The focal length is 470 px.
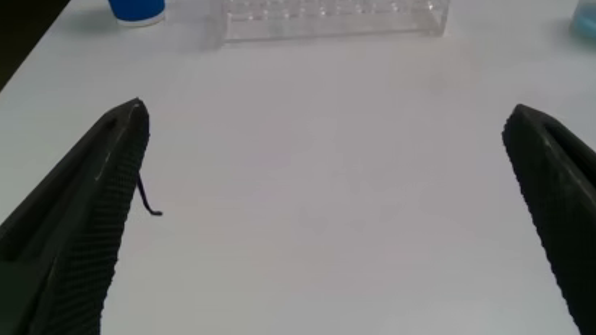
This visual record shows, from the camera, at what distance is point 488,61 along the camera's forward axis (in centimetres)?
44.1

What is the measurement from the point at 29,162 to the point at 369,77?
0.293 metres

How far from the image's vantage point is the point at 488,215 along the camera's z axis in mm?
311

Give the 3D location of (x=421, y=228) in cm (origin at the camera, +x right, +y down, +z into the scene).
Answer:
(7.9, 3.9, 30.5)

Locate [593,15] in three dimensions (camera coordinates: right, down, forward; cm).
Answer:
(28.3, -14.6, 44.4)

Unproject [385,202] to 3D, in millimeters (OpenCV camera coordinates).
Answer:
(59, 23, 321)

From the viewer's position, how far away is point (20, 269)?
70 millimetres

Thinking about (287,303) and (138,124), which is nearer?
(138,124)

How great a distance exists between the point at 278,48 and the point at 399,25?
0.424 feet

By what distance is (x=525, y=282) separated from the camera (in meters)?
0.278

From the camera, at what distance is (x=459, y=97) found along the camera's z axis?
0.401 metres

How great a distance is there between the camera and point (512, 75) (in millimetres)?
422

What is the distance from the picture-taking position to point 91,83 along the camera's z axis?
43.0 centimetres

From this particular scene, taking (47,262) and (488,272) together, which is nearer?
(47,262)

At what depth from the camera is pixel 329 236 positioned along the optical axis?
0.302 meters

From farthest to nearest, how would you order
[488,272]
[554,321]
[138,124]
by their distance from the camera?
[488,272]
[554,321]
[138,124]

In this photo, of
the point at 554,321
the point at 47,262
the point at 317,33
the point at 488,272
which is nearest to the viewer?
the point at 47,262

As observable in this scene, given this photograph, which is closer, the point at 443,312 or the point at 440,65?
the point at 443,312

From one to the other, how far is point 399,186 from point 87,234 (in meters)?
0.270

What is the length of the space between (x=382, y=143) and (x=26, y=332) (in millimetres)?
317

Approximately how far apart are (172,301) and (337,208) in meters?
0.120

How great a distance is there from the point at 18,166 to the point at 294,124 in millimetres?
217

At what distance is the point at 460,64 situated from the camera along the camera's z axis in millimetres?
438
